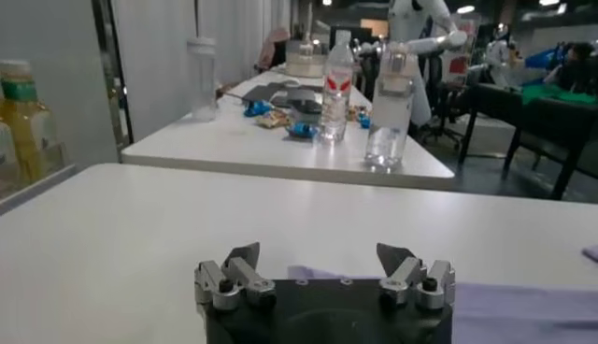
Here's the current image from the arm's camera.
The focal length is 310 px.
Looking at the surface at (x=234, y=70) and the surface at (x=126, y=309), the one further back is the surface at (x=234, y=70).
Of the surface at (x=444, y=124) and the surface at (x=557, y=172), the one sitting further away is the surface at (x=444, y=124).
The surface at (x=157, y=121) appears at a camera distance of 2.15m.
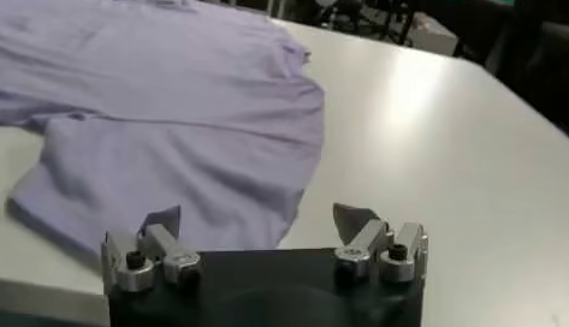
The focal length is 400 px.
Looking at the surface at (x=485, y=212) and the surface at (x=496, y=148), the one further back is the surface at (x=496, y=148).
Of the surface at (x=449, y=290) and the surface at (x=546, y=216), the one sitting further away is the surface at (x=546, y=216).
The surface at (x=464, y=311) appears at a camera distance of 0.32m.
